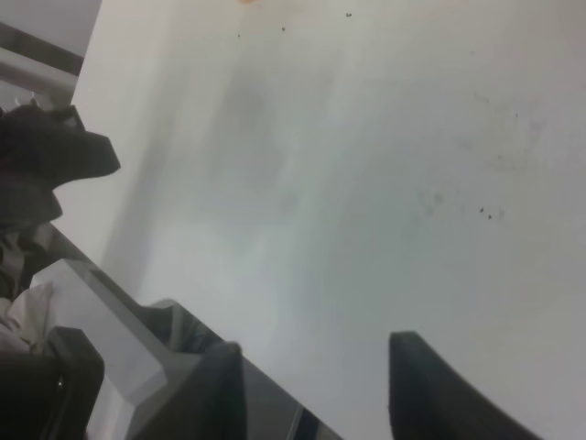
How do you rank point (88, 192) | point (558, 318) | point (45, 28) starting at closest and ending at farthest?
1. point (558, 318)
2. point (88, 192)
3. point (45, 28)

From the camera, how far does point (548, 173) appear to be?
23.0 centimetres

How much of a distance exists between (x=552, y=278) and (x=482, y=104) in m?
0.089

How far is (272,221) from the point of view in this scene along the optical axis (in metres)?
0.358

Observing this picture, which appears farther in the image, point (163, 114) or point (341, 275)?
point (163, 114)

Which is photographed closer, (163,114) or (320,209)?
(320,209)

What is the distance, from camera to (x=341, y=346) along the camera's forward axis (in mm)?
288

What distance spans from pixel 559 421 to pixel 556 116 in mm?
121

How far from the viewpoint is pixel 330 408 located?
11.18 inches

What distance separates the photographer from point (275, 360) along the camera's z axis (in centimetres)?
32.4

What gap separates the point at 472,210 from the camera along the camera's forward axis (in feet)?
0.823

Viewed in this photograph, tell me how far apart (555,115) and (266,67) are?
22.8 centimetres

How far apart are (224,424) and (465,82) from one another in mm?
226

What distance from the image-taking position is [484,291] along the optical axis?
9.31 inches

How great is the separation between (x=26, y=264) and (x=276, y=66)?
348.5 cm

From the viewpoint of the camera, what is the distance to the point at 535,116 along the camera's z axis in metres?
0.240

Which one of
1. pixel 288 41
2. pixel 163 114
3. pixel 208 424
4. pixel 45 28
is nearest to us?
pixel 208 424

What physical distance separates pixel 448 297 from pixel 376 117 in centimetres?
11.3

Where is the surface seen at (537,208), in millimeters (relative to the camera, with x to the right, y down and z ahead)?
(101, -6, 229)

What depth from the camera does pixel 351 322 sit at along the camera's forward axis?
28.8cm

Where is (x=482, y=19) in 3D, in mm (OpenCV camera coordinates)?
(94, -100, 274)

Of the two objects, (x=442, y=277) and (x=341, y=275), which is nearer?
(x=442, y=277)

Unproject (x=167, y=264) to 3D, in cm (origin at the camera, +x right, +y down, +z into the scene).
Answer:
(-10.1, 3.3, 44.9)
